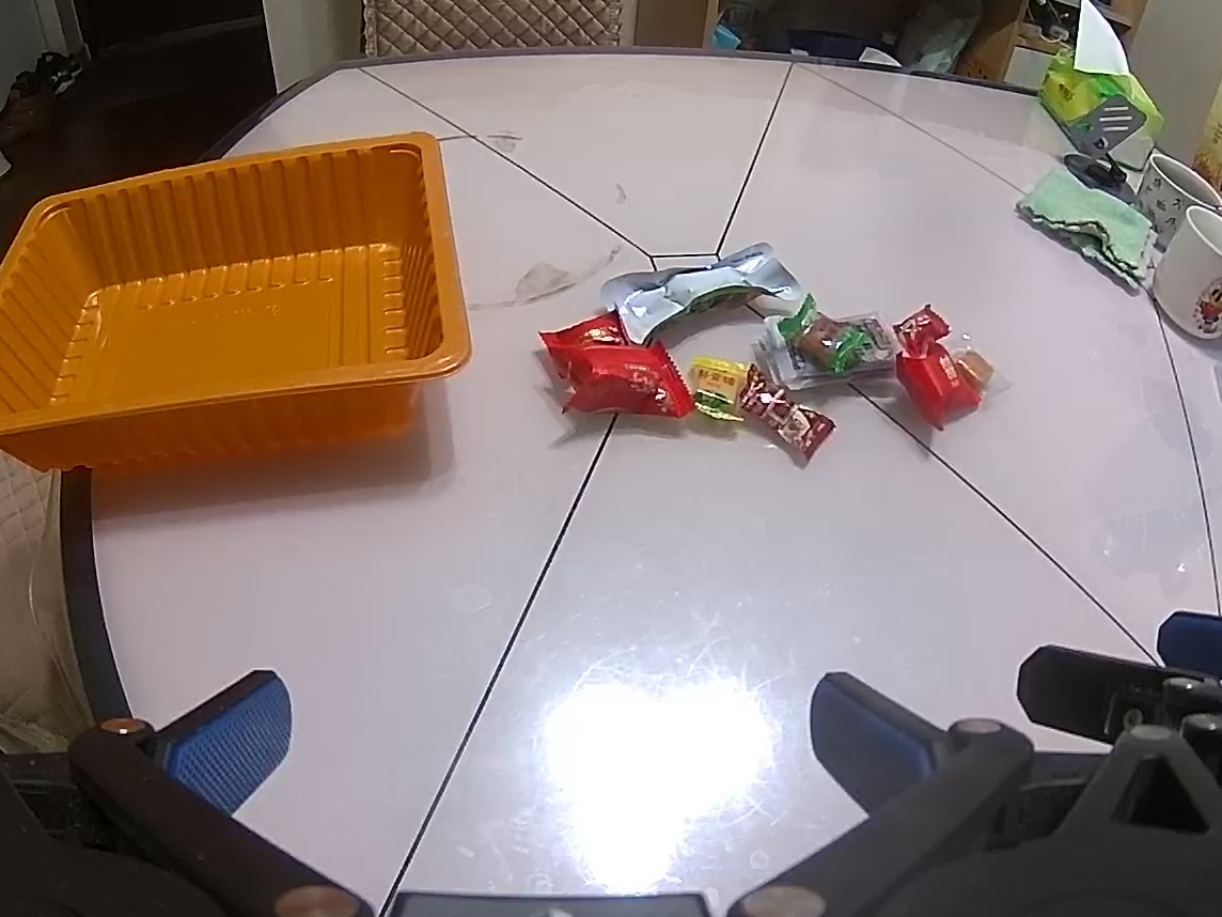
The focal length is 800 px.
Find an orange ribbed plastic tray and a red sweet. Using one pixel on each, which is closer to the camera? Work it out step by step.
Orange ribbed plastic tray: pixel (253, 302), depth ≈ 45.4 cm
Red sweet: pixel (633, 379), depth ≈ 38.4 cm
Compare the depths: 38.4 < 45.4
Answer: red sweet
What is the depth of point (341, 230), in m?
0.48
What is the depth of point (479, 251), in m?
0.49
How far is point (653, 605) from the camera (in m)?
0.34
